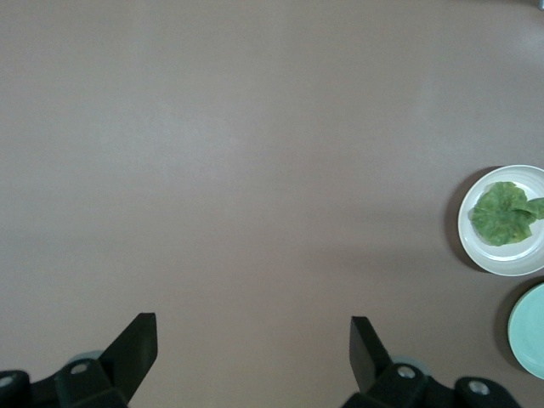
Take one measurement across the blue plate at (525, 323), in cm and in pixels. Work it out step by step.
Physical size ≈ 14.0 cm
Opposite edges: (526, 293), (526, 369)
Size in the image = 369 − 293 = 76 px
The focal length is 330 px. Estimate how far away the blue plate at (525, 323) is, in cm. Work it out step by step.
Depth = focal length × physical size / size in the image = 330 × 14.0 / 76 = 60.8 cm
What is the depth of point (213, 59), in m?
0.587
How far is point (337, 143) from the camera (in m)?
0.596
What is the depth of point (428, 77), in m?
0.579
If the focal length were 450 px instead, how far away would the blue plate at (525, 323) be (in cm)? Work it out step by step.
Depth = focal length × physical size / size in the image = 450 × 14.0 / 76 = 82.9 cm
